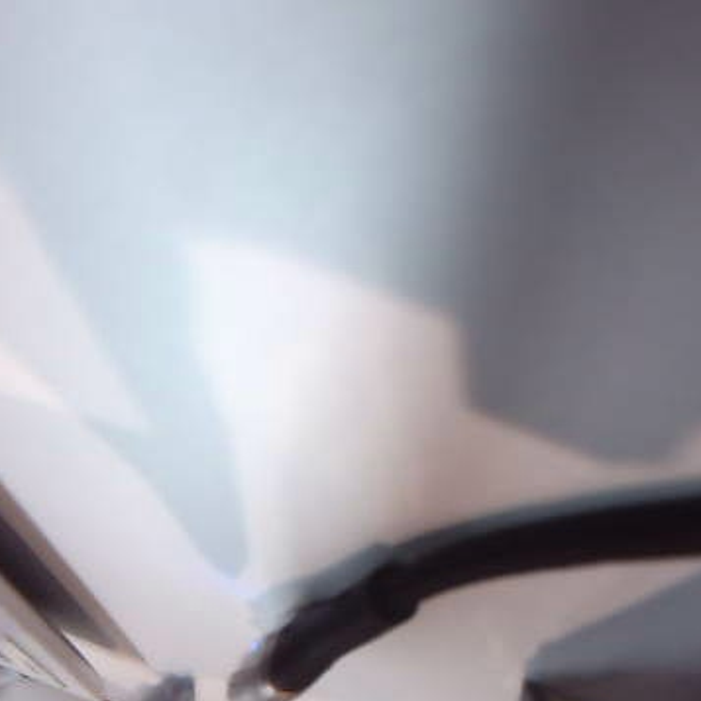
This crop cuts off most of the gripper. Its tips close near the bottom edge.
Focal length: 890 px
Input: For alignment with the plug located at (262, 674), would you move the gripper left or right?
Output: Left
